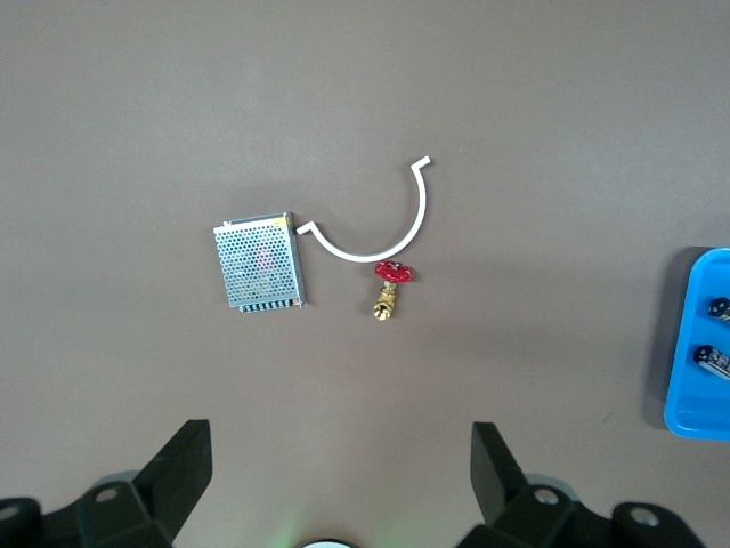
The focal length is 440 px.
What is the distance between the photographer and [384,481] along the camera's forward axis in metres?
0.679

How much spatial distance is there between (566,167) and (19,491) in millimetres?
977

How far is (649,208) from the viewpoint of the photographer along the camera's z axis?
1.909 feet

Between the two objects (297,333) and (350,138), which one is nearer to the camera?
(350,138)

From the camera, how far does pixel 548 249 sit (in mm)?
599

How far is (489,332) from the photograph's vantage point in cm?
62.5

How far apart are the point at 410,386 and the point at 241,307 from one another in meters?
0.267

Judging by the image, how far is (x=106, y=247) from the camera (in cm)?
63.6

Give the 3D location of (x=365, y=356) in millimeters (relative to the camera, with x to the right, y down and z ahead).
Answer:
(-4, 113, 643)

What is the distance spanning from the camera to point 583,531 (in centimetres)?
9.9

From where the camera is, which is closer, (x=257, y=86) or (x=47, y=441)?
(x=257, y=86)

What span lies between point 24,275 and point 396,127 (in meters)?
0.586

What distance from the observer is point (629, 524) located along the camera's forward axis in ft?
0.307

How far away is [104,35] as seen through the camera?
0.583 m

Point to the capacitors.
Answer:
(715, 357)

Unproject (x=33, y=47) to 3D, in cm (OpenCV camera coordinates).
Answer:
(-45.0, -31.1, 59.1)

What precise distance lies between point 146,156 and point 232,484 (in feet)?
1.675
